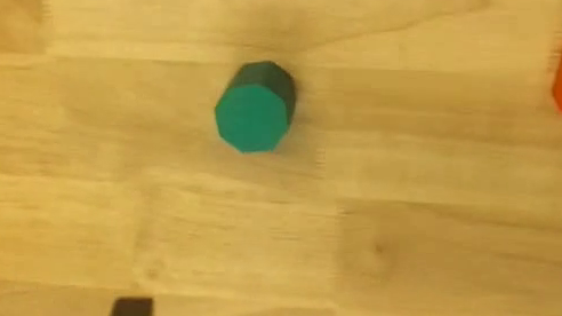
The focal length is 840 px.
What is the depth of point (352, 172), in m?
0.48
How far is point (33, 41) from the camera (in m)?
0.47
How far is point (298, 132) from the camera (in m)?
0.47
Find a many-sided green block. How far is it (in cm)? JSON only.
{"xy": [258, 101], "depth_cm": 42.5}
